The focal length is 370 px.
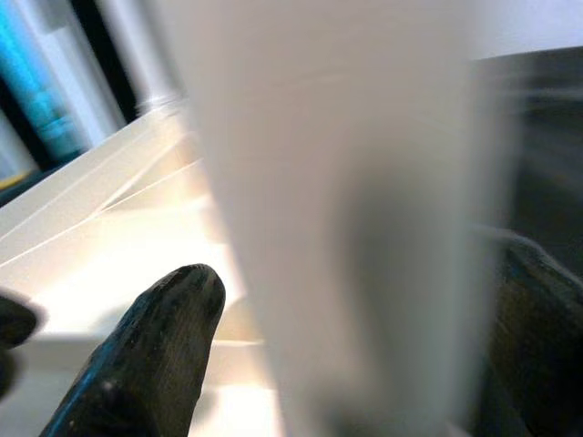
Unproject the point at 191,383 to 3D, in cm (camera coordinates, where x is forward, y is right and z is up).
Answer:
(7.6, -2.0, -3.5)

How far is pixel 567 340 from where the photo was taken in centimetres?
6.3

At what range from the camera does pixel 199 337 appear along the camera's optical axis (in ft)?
0.262

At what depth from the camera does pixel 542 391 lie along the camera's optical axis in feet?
0.225

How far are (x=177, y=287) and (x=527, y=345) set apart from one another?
71 millimetres

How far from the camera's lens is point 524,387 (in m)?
0.073

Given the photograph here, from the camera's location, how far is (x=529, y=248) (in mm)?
86

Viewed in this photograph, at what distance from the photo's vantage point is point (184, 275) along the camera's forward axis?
8.5 centimetres

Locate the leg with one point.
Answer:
[337, 210]

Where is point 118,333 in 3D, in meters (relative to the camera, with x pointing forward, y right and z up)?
(0.068, -0.032, -0.022)

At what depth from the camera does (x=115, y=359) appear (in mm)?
61

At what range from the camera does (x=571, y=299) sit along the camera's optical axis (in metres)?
0.064
